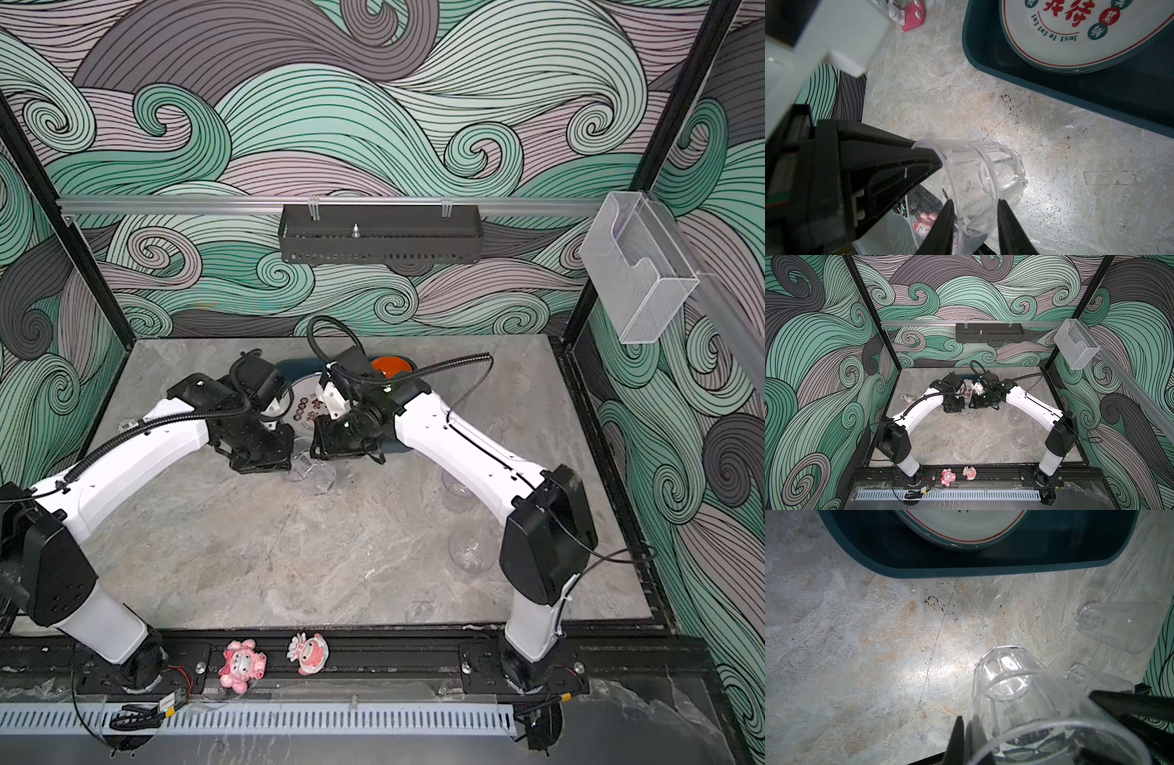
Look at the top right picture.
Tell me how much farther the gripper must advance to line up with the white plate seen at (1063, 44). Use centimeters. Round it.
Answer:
15 centimeters
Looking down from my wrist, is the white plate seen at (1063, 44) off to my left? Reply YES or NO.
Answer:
NO
